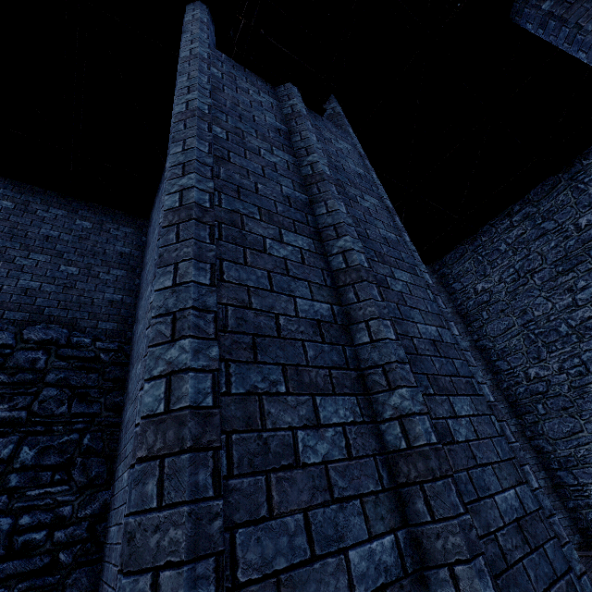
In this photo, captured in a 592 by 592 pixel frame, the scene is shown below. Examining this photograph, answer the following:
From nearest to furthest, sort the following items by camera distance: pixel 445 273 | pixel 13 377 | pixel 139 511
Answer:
1. pixel 139 511
2. pixel 13 377
3. pixel 445 273

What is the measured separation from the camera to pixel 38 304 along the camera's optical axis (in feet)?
19.7

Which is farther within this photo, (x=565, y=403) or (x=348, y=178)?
(x=565, y=403)

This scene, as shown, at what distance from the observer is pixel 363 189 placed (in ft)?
14.6

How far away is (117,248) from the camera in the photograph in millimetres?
7656

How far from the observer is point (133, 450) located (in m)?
1.45

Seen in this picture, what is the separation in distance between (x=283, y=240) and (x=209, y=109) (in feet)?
5.93

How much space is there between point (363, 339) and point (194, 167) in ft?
6.47

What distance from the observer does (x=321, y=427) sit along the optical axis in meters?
1.75

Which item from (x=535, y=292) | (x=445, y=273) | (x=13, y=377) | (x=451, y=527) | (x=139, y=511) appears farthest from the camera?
(x=445, y=273)

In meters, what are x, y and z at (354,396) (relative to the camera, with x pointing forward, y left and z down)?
(2.03, -0.40, 0.69)

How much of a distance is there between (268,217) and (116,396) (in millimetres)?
5059

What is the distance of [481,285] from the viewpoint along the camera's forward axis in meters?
11.4

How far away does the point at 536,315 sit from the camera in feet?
32.1

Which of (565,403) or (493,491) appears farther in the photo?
(565,403)

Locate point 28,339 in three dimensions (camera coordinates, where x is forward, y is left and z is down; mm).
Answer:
(5332, 4824, 791)

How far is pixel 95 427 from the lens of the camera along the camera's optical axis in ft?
17.0

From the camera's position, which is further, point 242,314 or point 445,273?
point 445,273

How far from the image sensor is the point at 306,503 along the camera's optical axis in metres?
1.47

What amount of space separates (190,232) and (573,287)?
11721 mm

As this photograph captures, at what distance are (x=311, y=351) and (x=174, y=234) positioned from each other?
1.26 m

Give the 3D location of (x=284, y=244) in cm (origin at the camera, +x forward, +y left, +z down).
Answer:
(256, 10, -44)

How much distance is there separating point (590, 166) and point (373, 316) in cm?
1188
